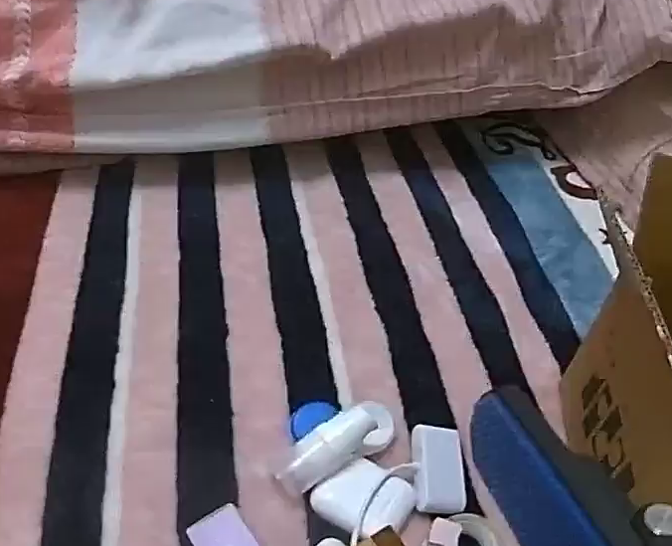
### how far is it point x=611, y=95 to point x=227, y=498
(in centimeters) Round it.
Just about 56 centimeters.

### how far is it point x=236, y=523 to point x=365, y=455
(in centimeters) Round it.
Just about 11 centimeters.

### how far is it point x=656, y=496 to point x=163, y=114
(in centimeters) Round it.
Just about 44 centimeters.

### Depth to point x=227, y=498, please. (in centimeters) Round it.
Roughly 31 centimeters from the viewpoint.

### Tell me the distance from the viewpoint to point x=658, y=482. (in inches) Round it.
10 inches, roughly.

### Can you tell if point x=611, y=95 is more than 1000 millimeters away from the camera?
no

